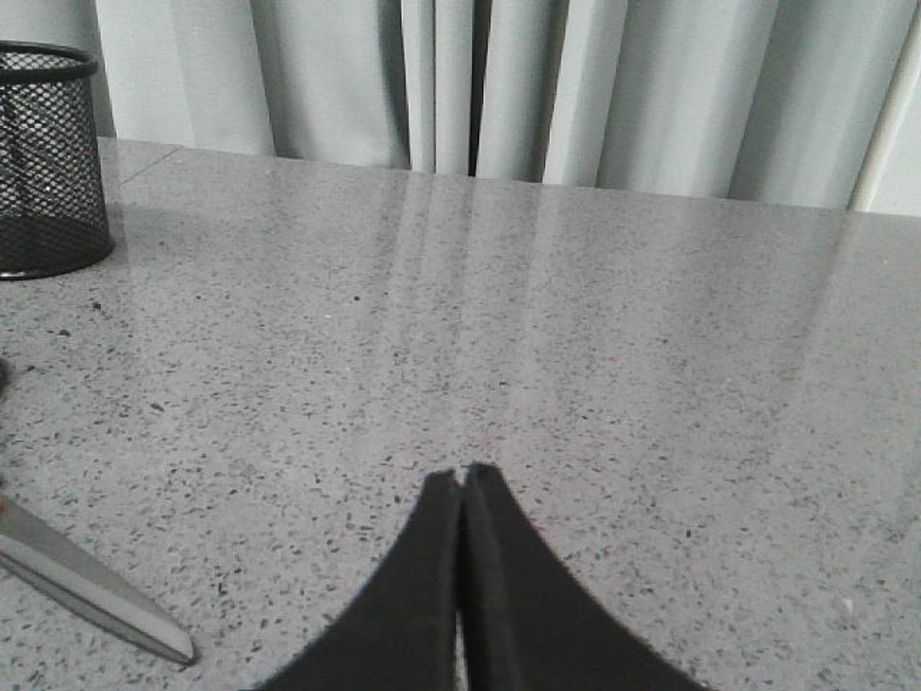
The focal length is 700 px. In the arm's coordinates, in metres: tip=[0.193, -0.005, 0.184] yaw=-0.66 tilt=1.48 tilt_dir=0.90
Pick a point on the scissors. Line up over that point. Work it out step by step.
Scissors: at (36, 553)
Going straight down, the gripper lands: below the image
Offset right in the image: about -0.113 m
Offset up in the image: about 0.056 m
Image right, in the arm's axes = (cos(yaw), sin(yaw)) = (cos(-0.66), sin(-0.66)) = (0.790, -0.613)
Image up, in the arm's axes = (-sin(yaw), cos(yaw)) = (0.613, 0.790)
Move = offset right * image right + offset up * image up = -0.113 * (0.790, -0.613) + 0.056 * (0.613, 0.790) = (-0.055, 0.114) m
Goal = tip + move = (0.193, -0.005) + (-0.055, 0.114) = (0.138, 0.109) m
Length of the move = sqrt((-0.055)^2 + 0.114^2) = 0.127 m
Lined up to begin with (within 0.02 m)? 0.127 >= 0.02, so no
